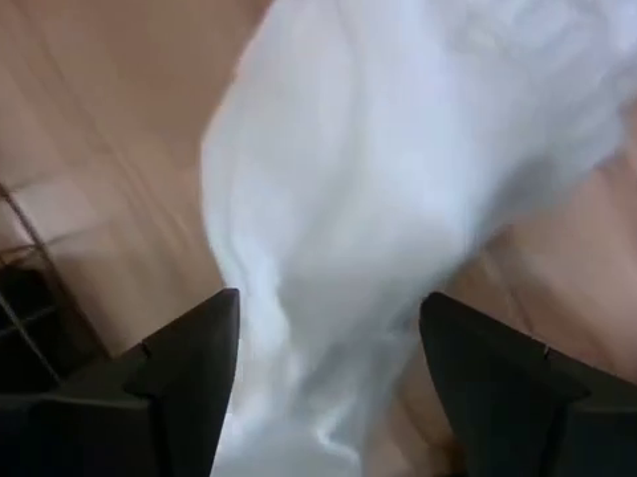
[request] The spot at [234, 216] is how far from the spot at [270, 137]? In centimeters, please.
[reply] Roughly 3.3 centimetres in a straight line.
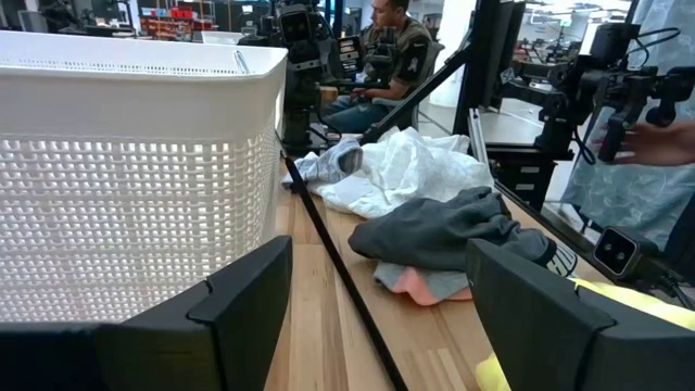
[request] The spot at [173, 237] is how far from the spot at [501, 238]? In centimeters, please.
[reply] Roughly 31.4 centimetres in a straight line.
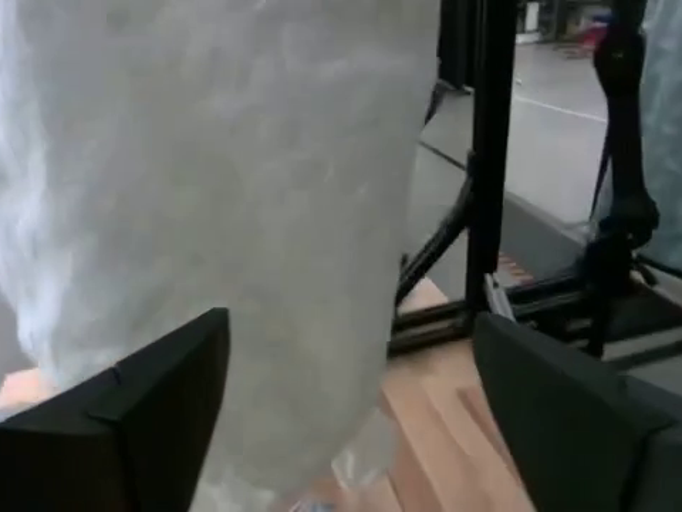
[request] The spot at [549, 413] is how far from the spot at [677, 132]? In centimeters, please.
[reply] Roughly 273.4 centimetres in a straight line.
